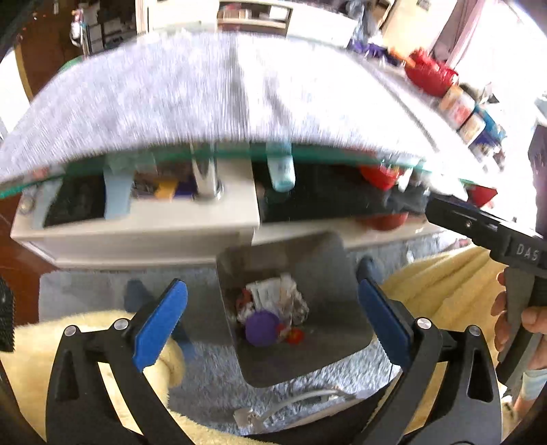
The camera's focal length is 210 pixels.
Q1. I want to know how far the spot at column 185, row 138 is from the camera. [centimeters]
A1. 15.2 cm

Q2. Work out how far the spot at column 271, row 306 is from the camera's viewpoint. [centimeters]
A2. 42.1 cm

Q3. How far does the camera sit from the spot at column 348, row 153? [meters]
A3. 0.189 m

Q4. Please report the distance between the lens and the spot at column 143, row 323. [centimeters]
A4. 6.5 cm

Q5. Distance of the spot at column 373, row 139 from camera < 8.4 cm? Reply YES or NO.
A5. NO

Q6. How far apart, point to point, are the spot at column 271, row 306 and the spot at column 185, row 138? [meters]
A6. 0.373 m

